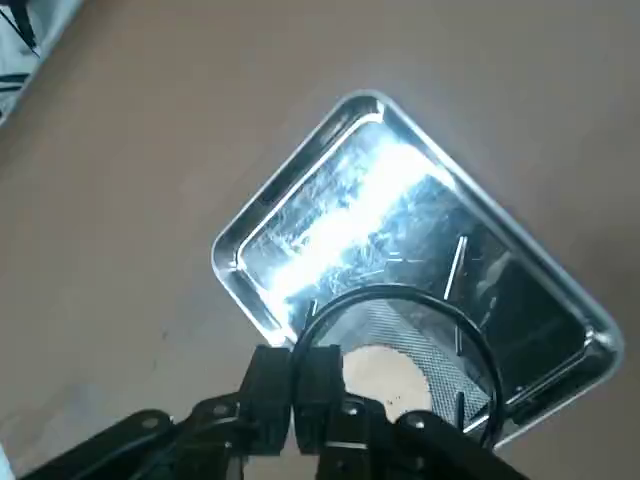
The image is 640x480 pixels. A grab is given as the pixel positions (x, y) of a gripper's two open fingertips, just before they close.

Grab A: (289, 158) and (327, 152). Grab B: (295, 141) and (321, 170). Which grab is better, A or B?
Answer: B

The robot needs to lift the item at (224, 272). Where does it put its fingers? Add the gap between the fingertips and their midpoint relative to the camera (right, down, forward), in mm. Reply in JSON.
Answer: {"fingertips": [[293, 144], [319, 175]], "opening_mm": 35, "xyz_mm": [-14, -69, 319]}

